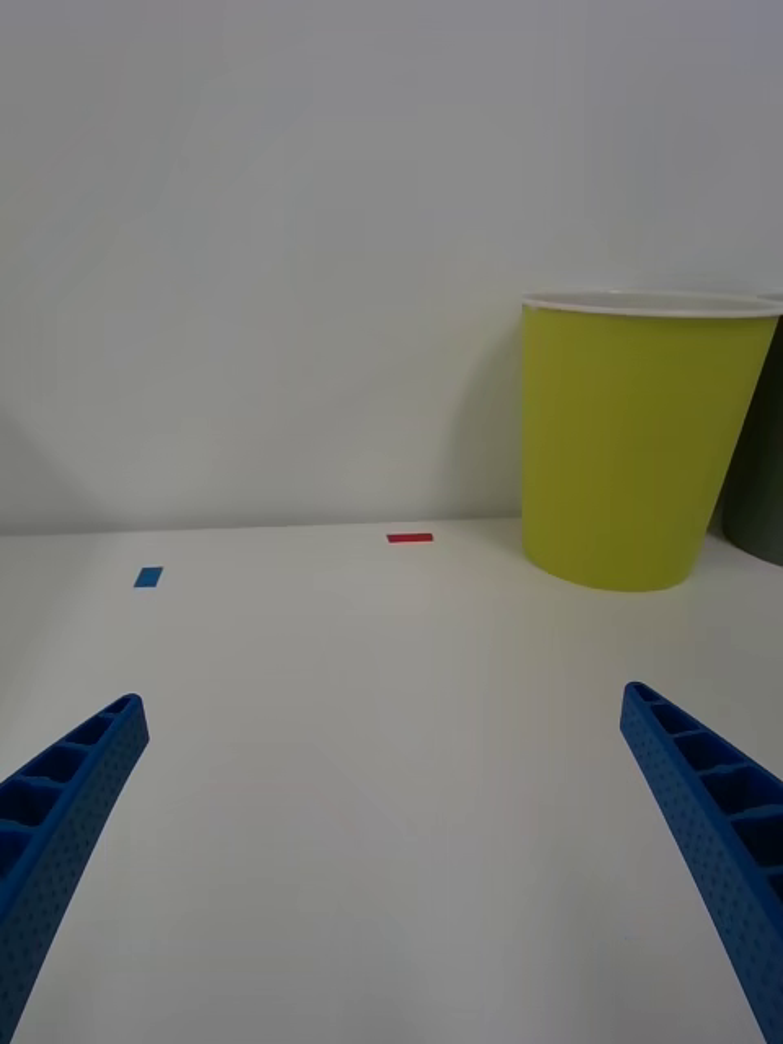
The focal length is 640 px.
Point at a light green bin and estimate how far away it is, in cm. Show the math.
Pixel: (645, 442)
Endpoints: (522, 443), (736, 443)
Apparent size = 736 − 522 = 214 px
Physical size ≈ 16.3 cm
Distance = focal length × physical size / apparent size = 640 × 16.3 / 214 = 48.7 cm
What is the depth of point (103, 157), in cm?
52.5
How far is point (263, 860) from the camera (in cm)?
29.0
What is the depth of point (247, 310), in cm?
58.1
